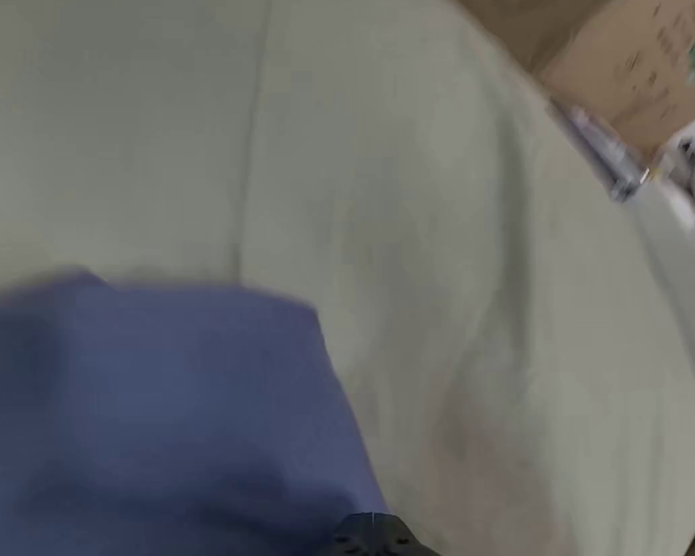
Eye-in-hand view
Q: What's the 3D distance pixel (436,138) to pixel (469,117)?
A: Around 0.069 metres
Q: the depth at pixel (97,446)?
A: Around 0.093 metres
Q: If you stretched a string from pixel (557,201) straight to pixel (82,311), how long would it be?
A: Around 0.335 metres
